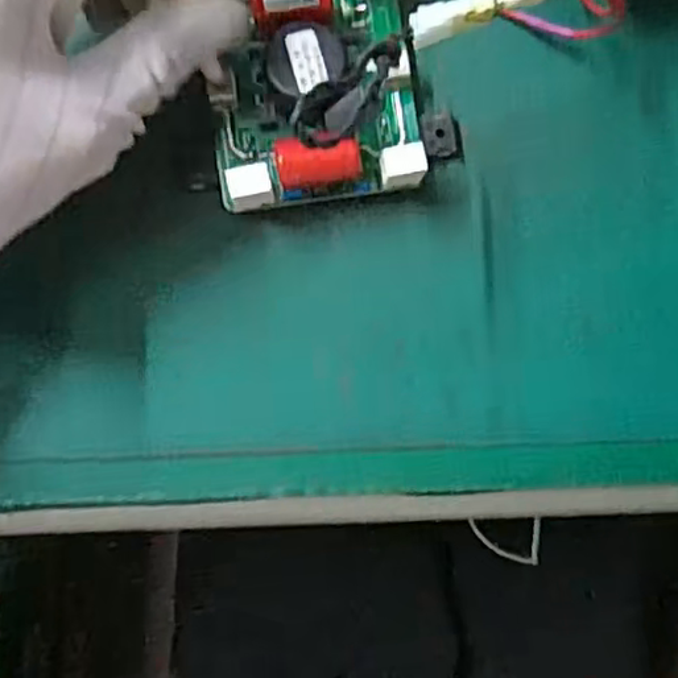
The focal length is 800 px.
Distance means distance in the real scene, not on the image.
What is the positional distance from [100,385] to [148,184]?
0.237ft

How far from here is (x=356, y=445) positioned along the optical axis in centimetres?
29.0

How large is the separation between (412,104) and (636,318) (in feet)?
0.384

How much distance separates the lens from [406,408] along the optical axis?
0.291m

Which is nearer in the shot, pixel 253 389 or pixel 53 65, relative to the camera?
pixel 53 65

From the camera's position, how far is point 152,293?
0.947 ft

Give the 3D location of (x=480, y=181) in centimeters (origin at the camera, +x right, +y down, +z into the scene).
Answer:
(5.4, -6.0, 29.3)

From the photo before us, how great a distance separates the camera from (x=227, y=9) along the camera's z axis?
234 mm

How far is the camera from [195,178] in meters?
0.285

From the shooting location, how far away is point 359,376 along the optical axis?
0.290 metres

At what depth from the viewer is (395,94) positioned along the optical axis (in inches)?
11.10

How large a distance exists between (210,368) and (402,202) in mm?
92

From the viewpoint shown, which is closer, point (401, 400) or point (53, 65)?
point (53, 65)

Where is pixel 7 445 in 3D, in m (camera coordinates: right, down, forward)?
(-0.110, 0.034, 0.282)

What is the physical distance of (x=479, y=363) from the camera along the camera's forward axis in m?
0.292

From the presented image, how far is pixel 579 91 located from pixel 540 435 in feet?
0.436

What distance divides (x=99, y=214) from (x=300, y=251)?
0.230 feet

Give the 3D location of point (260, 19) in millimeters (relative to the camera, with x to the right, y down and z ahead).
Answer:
(-25, -106, 258)

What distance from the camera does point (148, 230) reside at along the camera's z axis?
0.286 m

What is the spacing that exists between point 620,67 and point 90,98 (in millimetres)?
198

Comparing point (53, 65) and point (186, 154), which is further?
point (186, 154)
